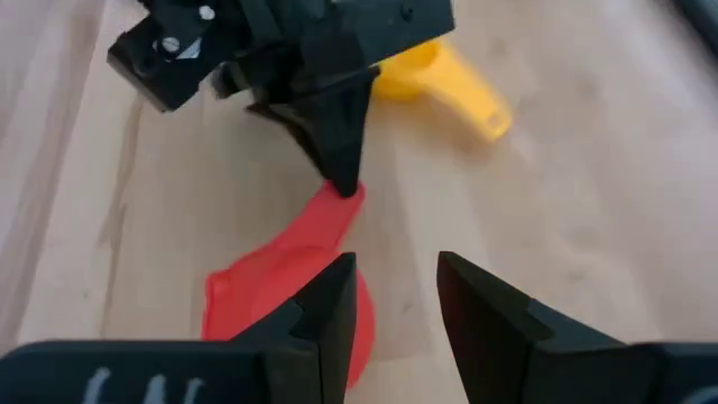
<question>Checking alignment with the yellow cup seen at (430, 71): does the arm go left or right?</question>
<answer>Right</answer>
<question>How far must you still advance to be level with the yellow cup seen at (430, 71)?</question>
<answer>Approximately 18.1 centimetres</answer>
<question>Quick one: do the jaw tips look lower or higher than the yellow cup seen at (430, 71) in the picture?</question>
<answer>Lower</answer>
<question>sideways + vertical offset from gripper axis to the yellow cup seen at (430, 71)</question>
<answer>Right by 3.9 centimetres, up by 5.4 centimetres</answer>
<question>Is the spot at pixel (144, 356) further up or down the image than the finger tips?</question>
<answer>Down</answer>
